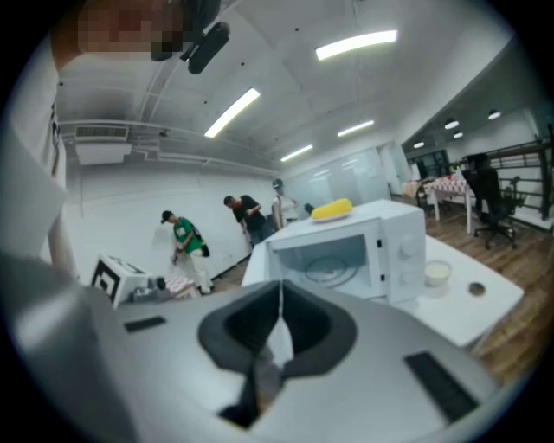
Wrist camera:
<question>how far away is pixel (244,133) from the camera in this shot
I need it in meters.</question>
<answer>Maybe 3.728m.</answer>
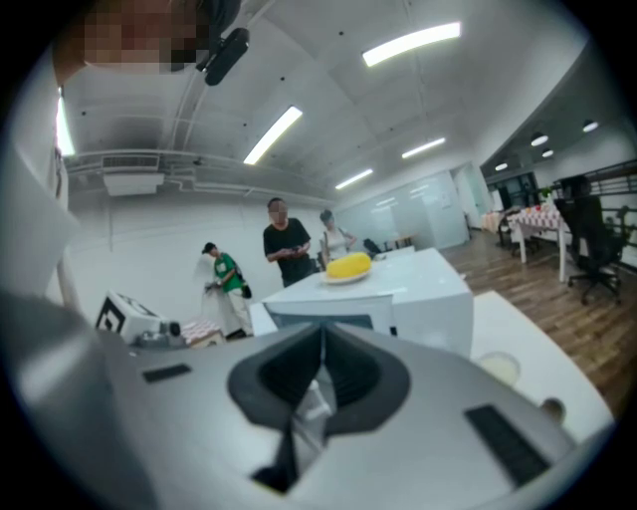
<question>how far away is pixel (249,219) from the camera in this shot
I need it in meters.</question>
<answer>Maybe 3.393m.</answer>
